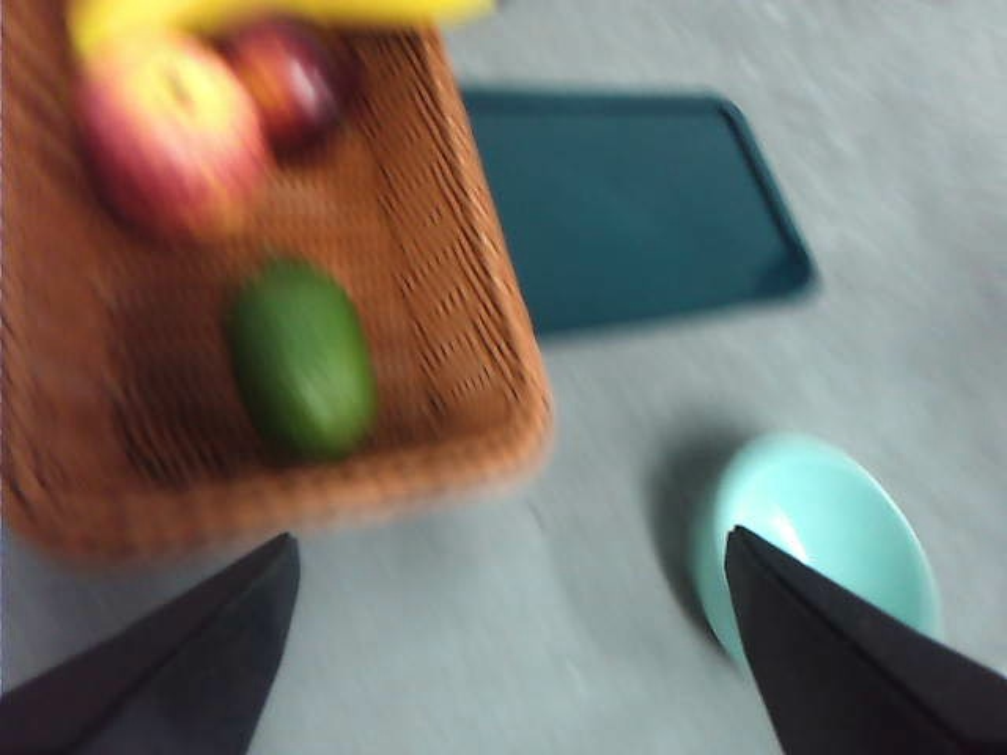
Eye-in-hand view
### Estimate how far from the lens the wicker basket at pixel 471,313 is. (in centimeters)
32.1 centimeters

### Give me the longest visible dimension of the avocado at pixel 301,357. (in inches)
3.2 inches

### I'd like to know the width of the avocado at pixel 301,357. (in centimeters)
5.0 centimeters

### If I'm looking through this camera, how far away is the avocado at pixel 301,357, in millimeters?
270 millimeters

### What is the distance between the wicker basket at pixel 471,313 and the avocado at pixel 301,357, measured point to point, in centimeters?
8.2 centimeters

